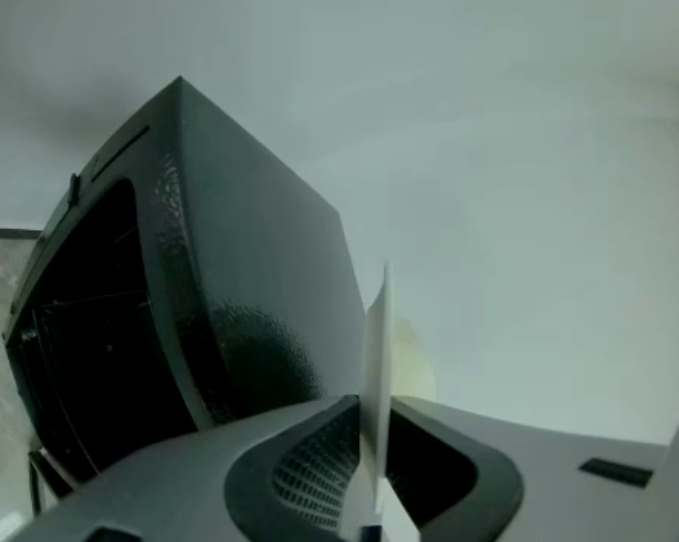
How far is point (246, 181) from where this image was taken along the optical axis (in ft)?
0.441

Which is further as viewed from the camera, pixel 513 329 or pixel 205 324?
pixel 513 329

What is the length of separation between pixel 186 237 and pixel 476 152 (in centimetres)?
58.5

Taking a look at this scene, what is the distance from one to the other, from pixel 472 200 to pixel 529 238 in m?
0.176

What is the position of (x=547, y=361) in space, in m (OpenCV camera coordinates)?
(0.570, 0.250, 0.465)

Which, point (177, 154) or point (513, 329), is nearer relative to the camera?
point (177, 154)

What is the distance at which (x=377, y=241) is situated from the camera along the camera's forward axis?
1.697 feet

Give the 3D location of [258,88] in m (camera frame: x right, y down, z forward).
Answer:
(-0.172, -0.374, 0.401)

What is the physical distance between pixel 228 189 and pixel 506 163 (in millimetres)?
594

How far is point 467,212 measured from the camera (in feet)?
1.561

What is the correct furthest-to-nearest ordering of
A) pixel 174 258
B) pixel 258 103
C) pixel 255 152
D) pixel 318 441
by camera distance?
pixel 258 103
pixel 255 152
pixel 174 258
pixel 318 441

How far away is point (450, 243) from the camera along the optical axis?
49.0 centimetres

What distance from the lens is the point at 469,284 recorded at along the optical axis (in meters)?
0.491

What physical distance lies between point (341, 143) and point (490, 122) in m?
0.364

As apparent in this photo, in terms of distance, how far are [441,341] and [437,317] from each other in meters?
0.066

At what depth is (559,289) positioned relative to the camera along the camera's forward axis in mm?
444

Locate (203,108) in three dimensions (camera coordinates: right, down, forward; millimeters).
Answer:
(-70, -82, 97)

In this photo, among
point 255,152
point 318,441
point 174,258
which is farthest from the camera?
point 255,152

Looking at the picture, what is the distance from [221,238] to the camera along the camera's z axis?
0.379 ft

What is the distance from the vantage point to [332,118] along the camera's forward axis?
0.496 m

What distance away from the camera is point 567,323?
17.55 inches

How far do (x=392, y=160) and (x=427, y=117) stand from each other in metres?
0.137
